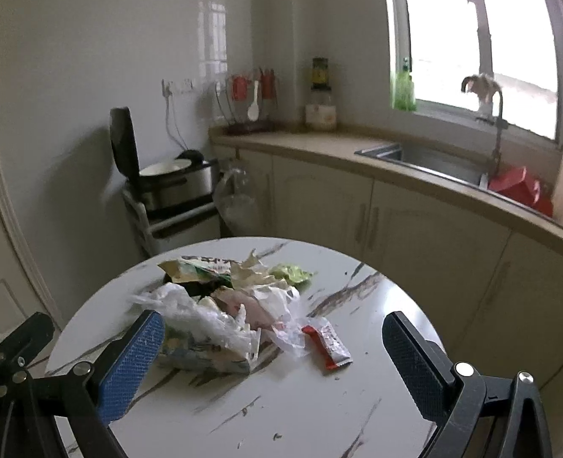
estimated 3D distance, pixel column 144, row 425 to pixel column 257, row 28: 1624 millimeters
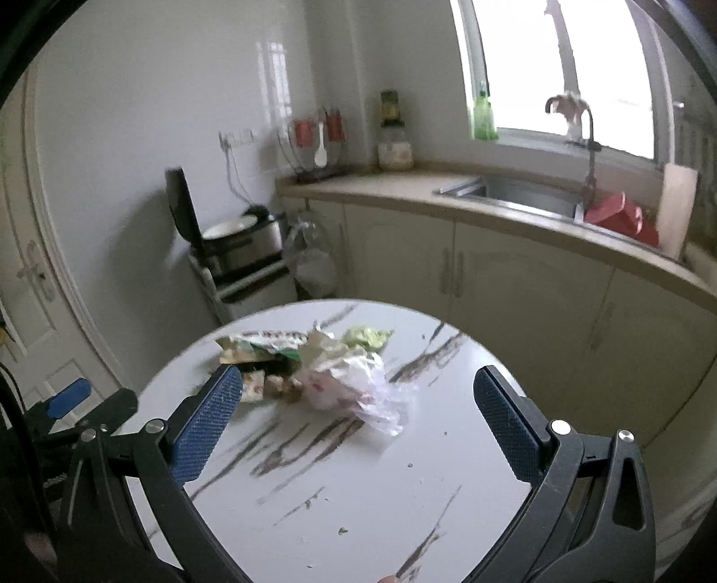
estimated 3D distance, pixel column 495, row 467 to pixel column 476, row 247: 551 millimeters
